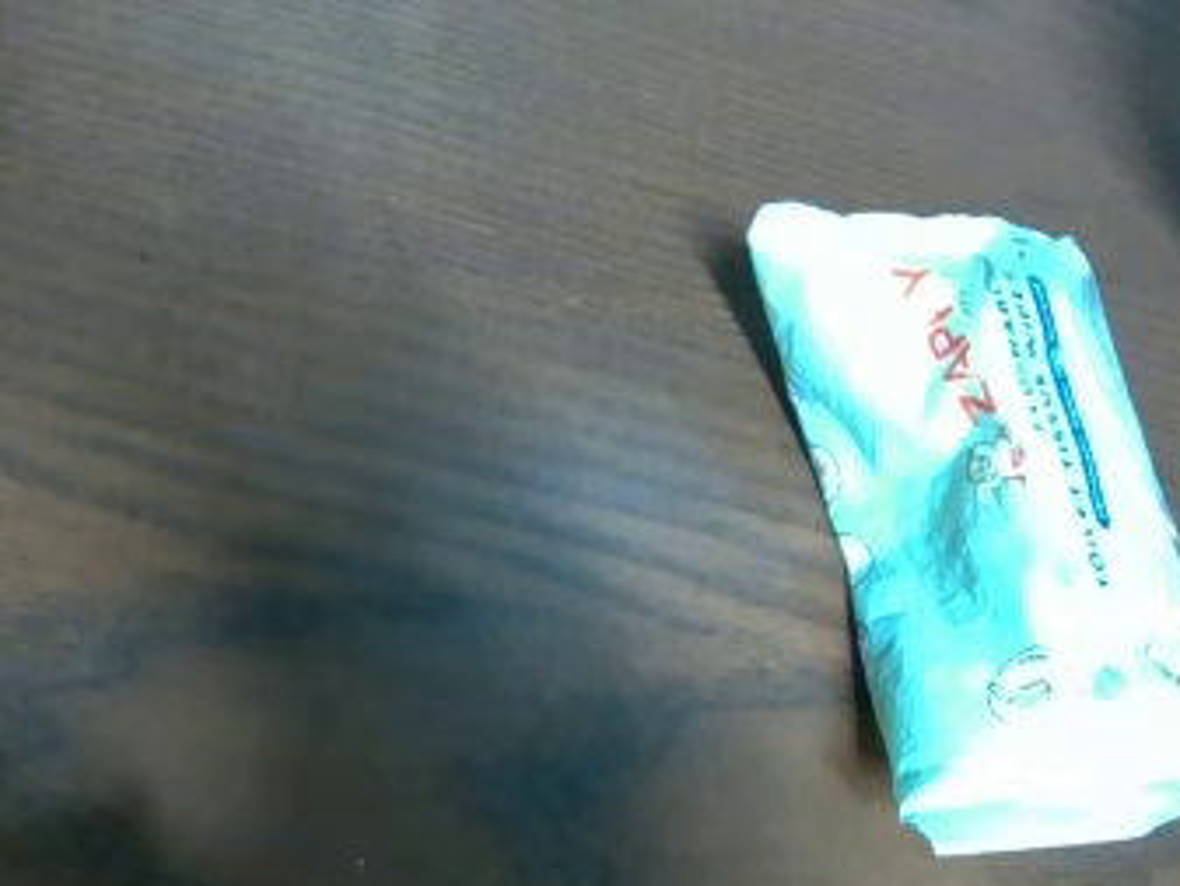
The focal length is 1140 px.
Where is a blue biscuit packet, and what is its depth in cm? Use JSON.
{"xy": [1073, 730], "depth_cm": 18.1}
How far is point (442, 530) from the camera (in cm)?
20.1
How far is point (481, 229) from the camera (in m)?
0.223
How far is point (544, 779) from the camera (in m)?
0.191
